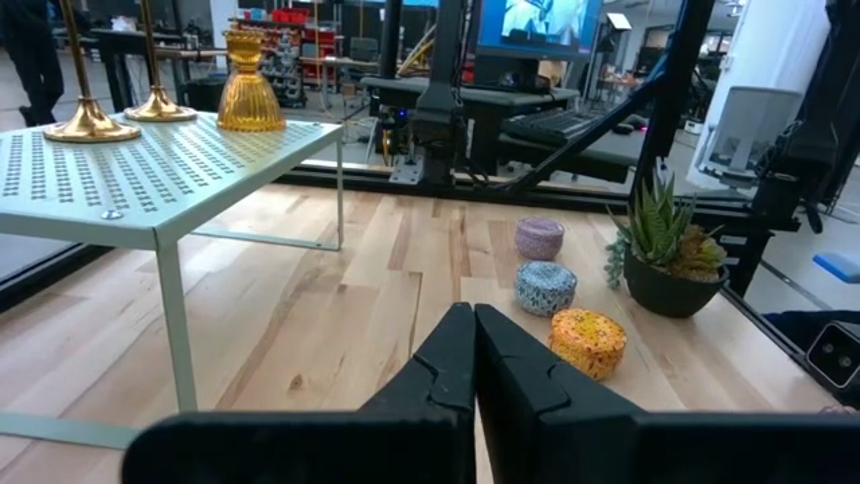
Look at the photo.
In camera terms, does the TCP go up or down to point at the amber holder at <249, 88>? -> up
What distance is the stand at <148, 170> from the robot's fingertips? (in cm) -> 28.8
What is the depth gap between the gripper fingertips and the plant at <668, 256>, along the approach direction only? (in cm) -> 31.9
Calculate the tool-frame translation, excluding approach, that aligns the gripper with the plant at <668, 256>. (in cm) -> right: 23.0 and down: 10.7
